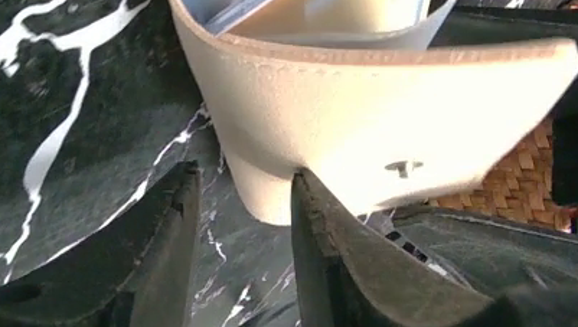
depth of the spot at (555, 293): 0.035 meters
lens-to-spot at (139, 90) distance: 0.135 meters
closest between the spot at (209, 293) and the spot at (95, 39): The spot at (95, 39)
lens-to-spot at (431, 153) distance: 0.145 meters
